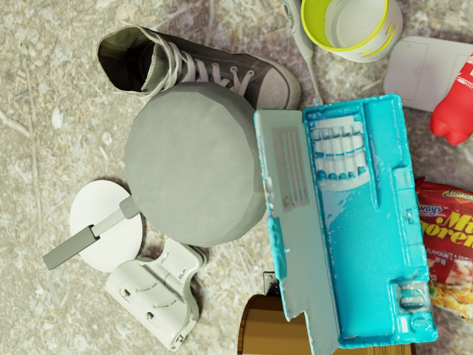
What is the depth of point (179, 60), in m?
0.544
